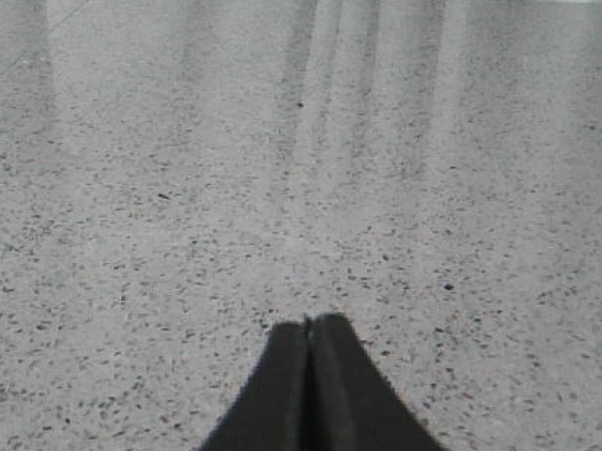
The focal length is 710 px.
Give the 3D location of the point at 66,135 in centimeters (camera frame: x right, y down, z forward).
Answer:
(-11.7, -4.5, 35.8)

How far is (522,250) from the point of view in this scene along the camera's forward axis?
0.279 metres

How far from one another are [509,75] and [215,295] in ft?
0.928

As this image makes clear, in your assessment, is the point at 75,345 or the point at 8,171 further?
the point at 8,171

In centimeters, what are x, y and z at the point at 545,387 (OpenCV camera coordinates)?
(7.3, 4.8, 21.8)

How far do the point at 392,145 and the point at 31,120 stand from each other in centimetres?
18.6

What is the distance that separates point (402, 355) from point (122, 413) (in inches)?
3.37

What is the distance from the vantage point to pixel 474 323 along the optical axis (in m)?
0.241

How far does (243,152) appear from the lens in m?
0.346

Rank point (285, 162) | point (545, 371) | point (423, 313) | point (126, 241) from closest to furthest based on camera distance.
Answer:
point (545, 371)
point (423, 313)
point (126, 241)
point (285, 162)

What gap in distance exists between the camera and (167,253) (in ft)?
0.893

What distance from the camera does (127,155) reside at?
0.341m

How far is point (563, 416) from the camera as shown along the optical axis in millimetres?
208

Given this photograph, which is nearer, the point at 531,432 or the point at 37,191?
the point at 531,432

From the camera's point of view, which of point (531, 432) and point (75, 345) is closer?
point (531, 432)

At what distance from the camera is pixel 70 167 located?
33.0 cm

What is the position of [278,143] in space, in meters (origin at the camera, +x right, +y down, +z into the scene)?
(-0.011, -0.041, 0.356)

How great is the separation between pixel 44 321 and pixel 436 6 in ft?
1.482

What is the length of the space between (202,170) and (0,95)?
14.7 cm

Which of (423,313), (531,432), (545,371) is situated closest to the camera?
(531,432)

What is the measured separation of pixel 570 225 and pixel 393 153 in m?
0.092

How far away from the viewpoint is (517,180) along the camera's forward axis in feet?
1.078

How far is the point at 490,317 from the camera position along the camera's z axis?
0.245 m
